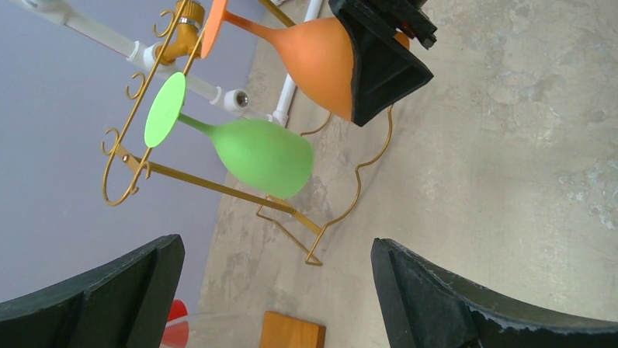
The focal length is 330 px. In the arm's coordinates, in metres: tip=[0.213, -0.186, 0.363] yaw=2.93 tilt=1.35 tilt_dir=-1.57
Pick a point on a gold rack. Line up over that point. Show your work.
Gold rack: pixel (139, 163)
Where the gripper would land: (493, 300)
Offset right in the picture ≈ -0.215 m
Offset up in the picture ≈ 0.125 m
Picture right, in the arm's axes = (cos(yaw), sin(yaw)) = (cos(2.93), sin(2.93)) = (-0.978, 0.210)
Picture up, in the arm's axes = (-sin(yaw), cos(yaw)) = (-0.210, -0.978)
Move = offset right · picture right + offset up · picture up = -0.215 · (-0.978, 0.210) + 0.125 · (-0.210, -0.978) = (0.184, -0.167) m
New position = tip + move = (0.213, -0.186) + (0.184, -0.167) = (0.397, -0.353) m
Length of the move = √(0.184² + (-0.167)²) = 0.248 m
Lined up before the move (within 0.02 m)? 0.248 ≥ 0.02, so no
